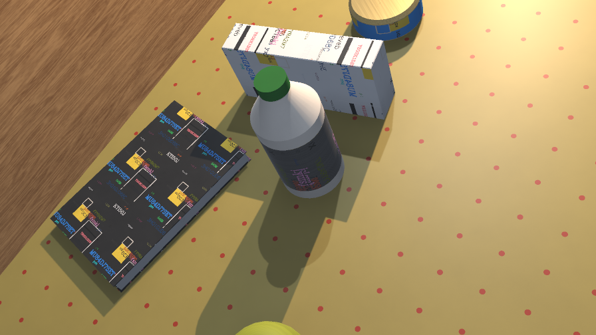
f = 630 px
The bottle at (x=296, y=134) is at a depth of 22.2 inches.
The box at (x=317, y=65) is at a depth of 25.3 inches.
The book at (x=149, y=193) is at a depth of 27.3 inches.
